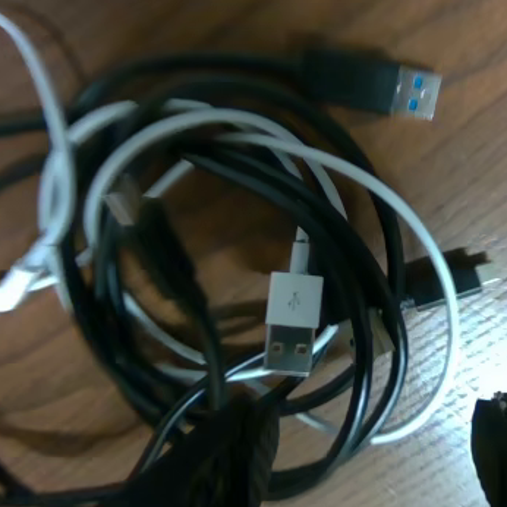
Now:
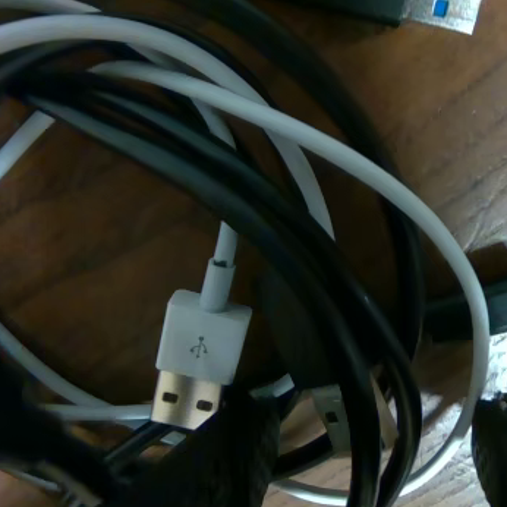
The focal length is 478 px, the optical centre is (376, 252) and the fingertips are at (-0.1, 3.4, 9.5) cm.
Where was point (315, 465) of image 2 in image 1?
[336, 398]
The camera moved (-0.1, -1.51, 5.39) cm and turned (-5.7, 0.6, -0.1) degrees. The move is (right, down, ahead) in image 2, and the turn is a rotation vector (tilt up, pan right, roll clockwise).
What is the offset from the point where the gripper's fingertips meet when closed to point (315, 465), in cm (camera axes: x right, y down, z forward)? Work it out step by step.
In image 1: (336, 398)
Lens distortion: small
With the camera's turn undone = (336, 398) rotated by (5.7, -0.6, 0.1) degrees = (332, 347)
Disparity in y = 347 - 465 = -118 px
Pixels from centre = 347 - 252 = 95 px
Depth = (focal length * move down - pixels from centre * move ahead) / disparity = (478 * (-1.51) - 95 * 5.39) / (-118) = (-721.78 - 512.05) / (-118) = -1233.83 / (-118) = 10.5 cm
Right of the camera = (x - centre x) * depth / focal length = (315 - 376) * 10.5 / 478 = -1.3 cm
Down from the camera = (y - centre y) * depth / focal length = (465 - 252) * 10.5 / 478 = 4.7 cm
Offset = (right, down, depth) - fingertips = (-1.3, 4.7, 10.5) - (-0.1, 3.4, 9.5) = (-1.2, 1.3, 1.0) cm
Is that point where the fingertips would close? maybe
